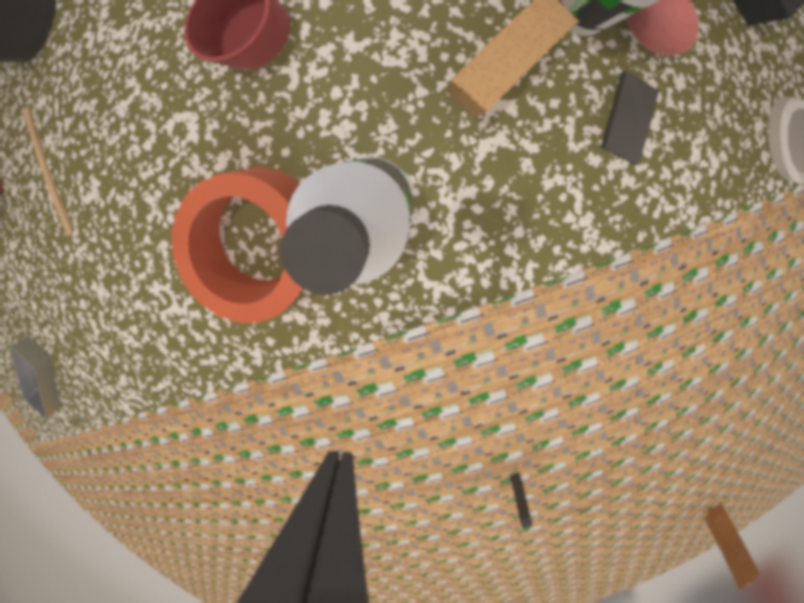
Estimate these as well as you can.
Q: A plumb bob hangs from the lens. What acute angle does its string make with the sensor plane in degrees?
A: 66
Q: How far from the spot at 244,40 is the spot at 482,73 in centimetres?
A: 17.6
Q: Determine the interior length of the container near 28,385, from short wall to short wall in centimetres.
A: 11.8
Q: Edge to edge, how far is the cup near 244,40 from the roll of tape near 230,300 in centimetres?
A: 7.6
